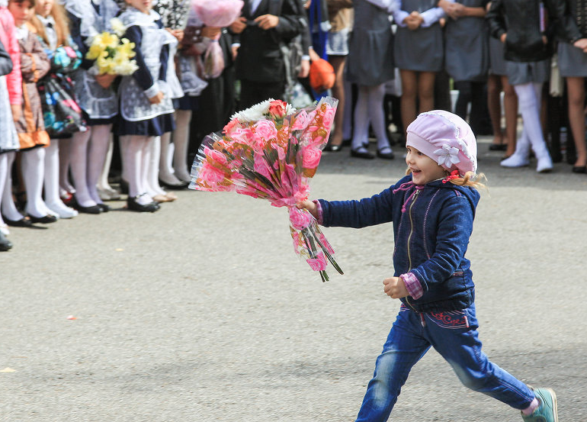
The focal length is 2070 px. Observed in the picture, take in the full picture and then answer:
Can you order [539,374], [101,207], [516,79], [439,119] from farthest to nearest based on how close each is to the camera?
[516,79] > [101,207] > [539,374] > [439,119]

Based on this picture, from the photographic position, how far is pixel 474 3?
21.6 m

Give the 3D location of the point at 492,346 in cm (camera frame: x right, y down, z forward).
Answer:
(101, 69, 1059)

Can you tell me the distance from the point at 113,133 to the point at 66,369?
841 cm

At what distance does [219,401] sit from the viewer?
9.16 metres

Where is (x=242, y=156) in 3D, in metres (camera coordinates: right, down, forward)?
(-0.20, -0.21, 8.12)

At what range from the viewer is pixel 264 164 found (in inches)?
316

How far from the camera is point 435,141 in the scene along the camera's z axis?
25.4 feet

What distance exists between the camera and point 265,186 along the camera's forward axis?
8149 mm

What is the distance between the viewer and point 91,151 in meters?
17.6

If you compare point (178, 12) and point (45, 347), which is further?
point (178, 12)

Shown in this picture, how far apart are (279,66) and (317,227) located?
1151cm

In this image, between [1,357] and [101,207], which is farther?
[101,207]

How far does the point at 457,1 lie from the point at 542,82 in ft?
4.77

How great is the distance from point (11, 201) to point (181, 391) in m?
7.06

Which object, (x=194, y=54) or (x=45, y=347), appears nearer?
(x=45, y=347)

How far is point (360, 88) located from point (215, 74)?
3.37 meters

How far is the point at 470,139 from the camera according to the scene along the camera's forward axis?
7.88m

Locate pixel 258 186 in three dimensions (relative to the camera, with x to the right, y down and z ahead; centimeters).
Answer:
(-14, -10, 816)

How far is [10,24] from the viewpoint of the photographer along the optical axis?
1508 centimetres

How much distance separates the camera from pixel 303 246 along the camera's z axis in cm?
824

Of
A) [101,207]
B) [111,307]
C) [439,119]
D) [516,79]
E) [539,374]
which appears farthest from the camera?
[516,79]

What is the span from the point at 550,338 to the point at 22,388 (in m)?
2.93
